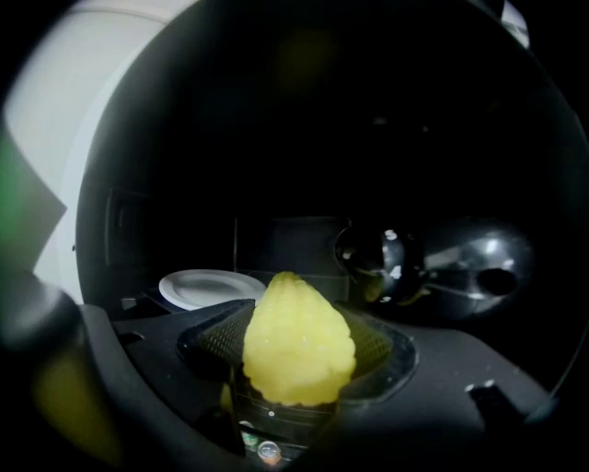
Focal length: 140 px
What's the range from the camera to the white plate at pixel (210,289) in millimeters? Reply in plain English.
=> I'd estimate 155 millimetres.
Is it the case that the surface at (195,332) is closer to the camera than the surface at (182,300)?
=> yes
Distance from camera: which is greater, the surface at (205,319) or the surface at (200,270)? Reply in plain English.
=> The surface at (200,270) is the farther one.
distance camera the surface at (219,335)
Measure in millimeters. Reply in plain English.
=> It's 53 millimetres away.
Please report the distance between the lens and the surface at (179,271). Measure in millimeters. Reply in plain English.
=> Depth: 186 millimetres.
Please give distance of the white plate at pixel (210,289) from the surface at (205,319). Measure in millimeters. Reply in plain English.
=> I get 124 millimetres.
